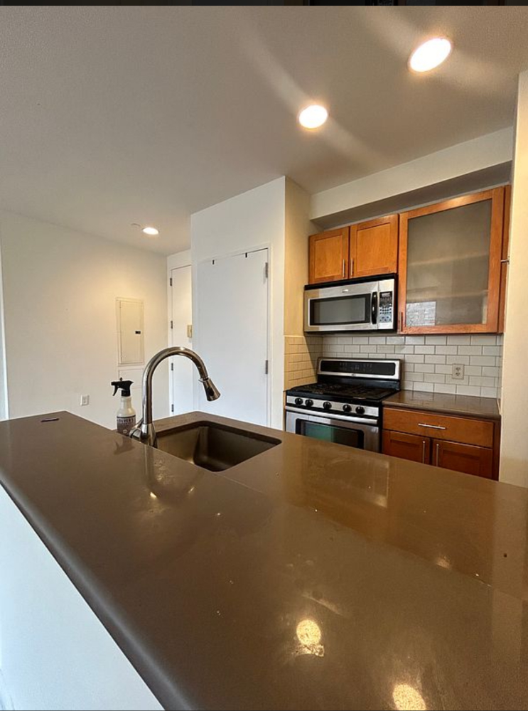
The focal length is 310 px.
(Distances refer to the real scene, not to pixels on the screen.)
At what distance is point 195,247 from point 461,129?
2.27 meters

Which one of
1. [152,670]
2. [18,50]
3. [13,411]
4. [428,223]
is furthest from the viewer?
[13,411]

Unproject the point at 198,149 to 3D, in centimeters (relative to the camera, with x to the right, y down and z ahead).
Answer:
(-43, -137, 203)

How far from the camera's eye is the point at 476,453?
1.76 m

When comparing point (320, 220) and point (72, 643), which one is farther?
point (320, 220)

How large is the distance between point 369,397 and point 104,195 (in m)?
2.79

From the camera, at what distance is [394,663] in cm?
32

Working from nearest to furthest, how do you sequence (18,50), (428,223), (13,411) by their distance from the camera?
(18,50) < (428,223) < (13,411)

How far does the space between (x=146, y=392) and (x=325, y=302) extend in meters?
1.87

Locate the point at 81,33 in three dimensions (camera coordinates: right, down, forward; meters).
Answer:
(-0.75, -1.32, 1.25)

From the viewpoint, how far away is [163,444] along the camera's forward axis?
1351 millimetres

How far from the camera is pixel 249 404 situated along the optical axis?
2.69m

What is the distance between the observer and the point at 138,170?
2287 mm

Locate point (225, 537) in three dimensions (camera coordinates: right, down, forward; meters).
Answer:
(-0.07, 0.32, 0.54)

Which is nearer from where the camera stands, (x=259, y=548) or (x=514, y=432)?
(x=259, y=548)

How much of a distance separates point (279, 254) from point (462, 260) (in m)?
1.29

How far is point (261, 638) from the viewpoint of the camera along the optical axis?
1.16 feet

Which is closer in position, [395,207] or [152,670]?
[152,670]

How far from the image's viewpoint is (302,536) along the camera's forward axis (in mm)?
542

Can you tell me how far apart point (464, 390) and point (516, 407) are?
762 mm

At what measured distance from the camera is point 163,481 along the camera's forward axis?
76 centimetres

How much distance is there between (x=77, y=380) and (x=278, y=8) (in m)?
3.66

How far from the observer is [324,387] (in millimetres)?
2615
